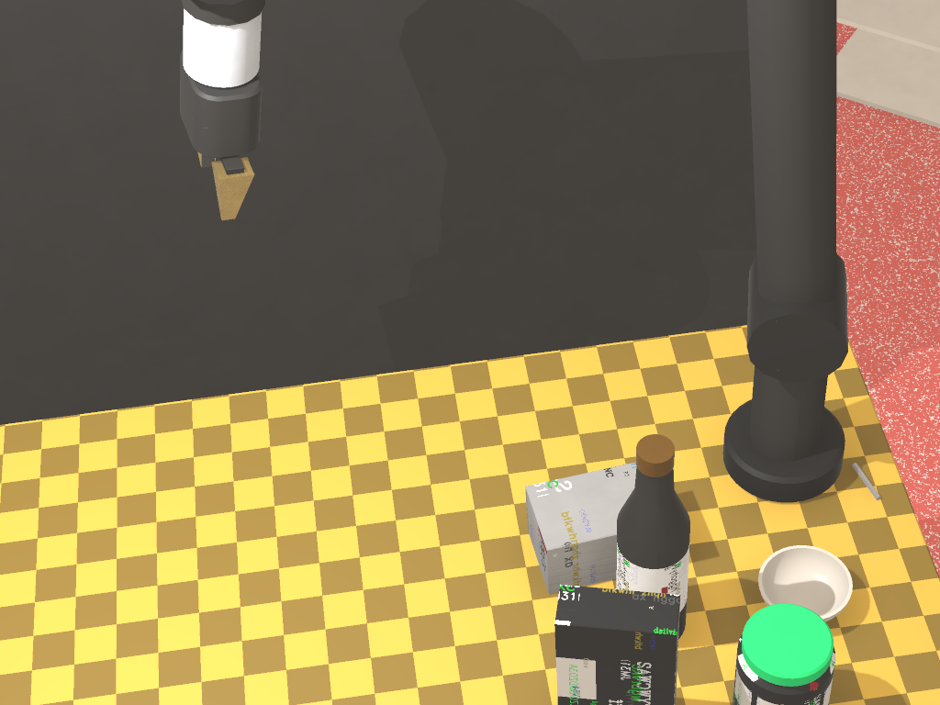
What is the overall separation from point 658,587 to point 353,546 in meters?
0.308

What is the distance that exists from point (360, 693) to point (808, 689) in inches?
14.98

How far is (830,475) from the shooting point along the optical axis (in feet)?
5.502

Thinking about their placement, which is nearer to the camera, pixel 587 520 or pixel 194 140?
pixel 194 140

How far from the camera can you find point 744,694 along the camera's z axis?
1.484 m

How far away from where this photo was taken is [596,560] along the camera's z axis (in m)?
1.612

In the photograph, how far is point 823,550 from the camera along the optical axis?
1615 mm

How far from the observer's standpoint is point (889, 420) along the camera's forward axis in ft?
8.497

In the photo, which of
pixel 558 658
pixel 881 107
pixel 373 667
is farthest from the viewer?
pixel 881 107

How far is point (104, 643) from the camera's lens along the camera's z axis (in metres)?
1.622

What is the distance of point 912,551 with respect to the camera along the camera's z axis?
5.385 feet

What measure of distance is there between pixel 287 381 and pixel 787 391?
0.784 m

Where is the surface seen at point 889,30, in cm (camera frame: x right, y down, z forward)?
(67.1, -51.6, 295.2)

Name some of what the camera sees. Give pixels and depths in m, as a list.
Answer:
- bowl (806, 580): 1.621 m
- jar (784, 658): 1.449 m

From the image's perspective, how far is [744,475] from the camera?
5.519 feet

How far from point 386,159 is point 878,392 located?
96.5 centimetres

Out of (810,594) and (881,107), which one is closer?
(810,594)

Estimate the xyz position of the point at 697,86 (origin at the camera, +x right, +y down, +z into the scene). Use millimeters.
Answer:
(243, -285, 1973)
